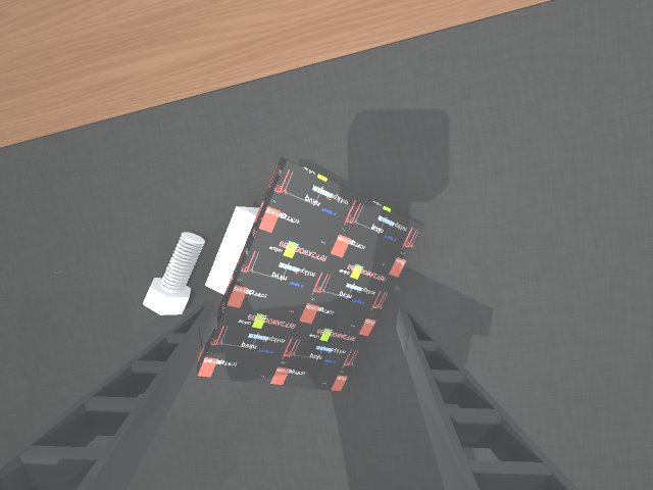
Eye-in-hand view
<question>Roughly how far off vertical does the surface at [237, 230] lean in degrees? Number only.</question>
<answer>90</answer>
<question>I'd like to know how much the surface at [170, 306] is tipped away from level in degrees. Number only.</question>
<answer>59</answer>
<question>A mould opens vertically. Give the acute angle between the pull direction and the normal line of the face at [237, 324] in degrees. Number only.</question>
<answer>33</answer>
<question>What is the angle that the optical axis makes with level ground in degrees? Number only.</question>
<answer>80</answer>
